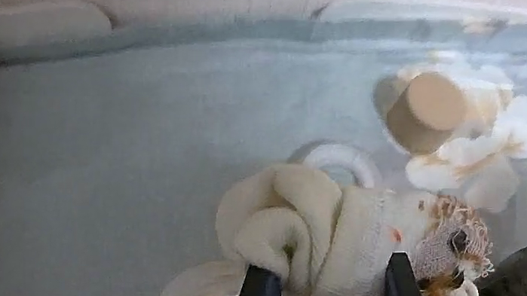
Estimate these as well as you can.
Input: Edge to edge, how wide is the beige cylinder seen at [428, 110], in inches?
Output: Approx. 1.3 inches
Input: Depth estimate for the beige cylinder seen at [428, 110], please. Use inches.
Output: Approx. 9.0 inches
